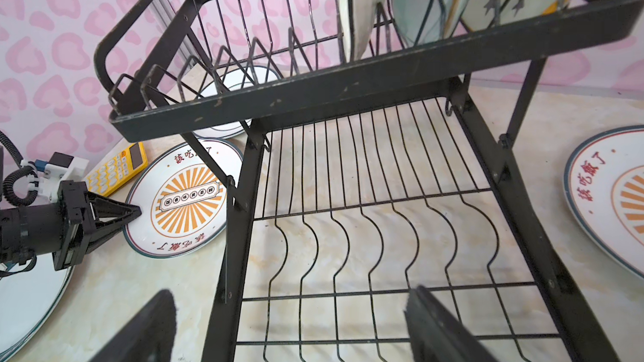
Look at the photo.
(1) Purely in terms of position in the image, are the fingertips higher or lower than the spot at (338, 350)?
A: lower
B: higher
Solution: B
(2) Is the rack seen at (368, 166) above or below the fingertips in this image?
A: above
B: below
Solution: A
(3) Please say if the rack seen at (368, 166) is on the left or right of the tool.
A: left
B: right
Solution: B
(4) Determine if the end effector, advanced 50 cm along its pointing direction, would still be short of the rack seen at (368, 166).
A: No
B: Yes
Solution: A
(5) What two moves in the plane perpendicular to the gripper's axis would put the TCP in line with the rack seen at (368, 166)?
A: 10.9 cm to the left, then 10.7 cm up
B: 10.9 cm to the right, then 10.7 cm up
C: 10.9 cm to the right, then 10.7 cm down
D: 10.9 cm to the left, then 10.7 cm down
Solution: C
